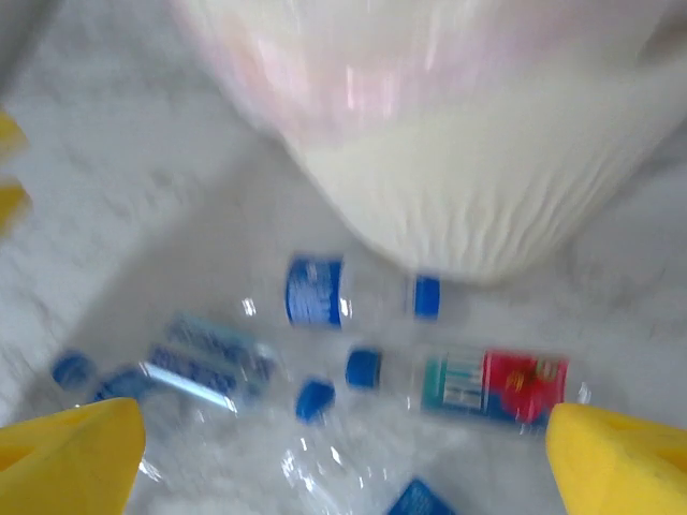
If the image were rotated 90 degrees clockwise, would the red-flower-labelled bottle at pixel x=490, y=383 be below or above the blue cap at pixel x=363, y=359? below
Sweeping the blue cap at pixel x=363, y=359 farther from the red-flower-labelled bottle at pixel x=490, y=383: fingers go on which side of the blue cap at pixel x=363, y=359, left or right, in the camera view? right
